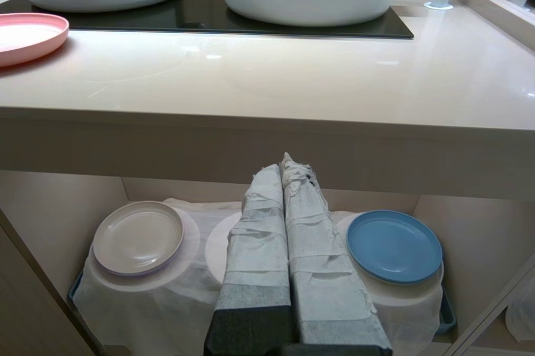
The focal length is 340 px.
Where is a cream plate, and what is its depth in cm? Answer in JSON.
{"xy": [138, 246], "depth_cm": 73.8}
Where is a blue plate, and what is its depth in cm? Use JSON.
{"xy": [394, 246], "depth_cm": 73.8}
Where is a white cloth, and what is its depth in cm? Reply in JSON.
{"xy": [146, 311], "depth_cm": 67.5}
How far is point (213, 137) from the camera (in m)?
0.372
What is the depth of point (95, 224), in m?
0.785
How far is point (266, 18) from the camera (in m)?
0.567
